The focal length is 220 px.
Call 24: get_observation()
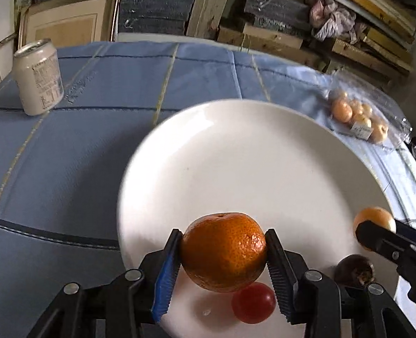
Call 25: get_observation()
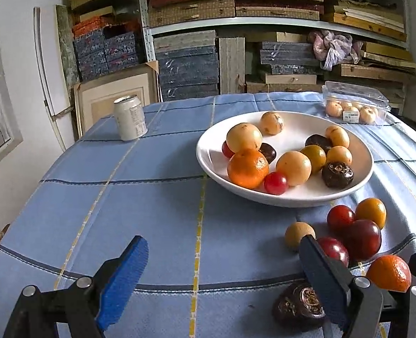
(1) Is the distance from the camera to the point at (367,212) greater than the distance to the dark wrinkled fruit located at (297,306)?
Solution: yes
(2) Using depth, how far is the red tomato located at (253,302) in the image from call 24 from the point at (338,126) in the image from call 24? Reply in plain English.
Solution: Around 12.6in.
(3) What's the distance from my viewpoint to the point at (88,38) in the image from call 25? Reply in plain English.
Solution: That's 47.0in.
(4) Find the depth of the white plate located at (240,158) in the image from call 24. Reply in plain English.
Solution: Looks like 8.3in.
